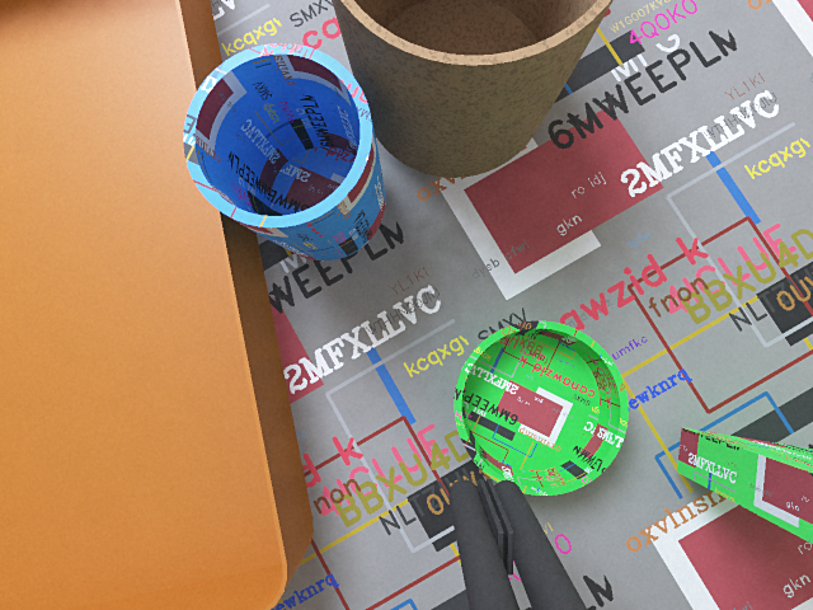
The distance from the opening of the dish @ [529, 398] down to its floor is 1.3cm.
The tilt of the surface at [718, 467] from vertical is 0°.
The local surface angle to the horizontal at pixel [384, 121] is 89°.
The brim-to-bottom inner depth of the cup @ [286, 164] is 5.7cm.
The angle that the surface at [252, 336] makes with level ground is 90°.
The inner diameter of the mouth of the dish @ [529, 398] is 5.8cm.
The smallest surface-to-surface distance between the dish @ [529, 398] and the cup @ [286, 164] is 6.1cm.
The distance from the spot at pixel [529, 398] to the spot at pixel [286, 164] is 14.0cm.
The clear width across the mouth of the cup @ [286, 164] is 4.9cm.
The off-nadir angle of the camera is 5°.
